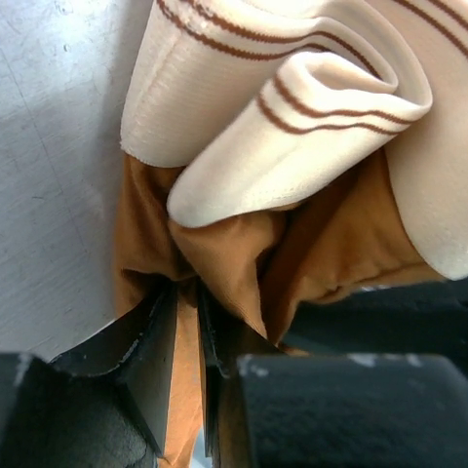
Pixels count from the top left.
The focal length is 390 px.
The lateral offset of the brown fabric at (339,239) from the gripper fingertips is 44 mm right.
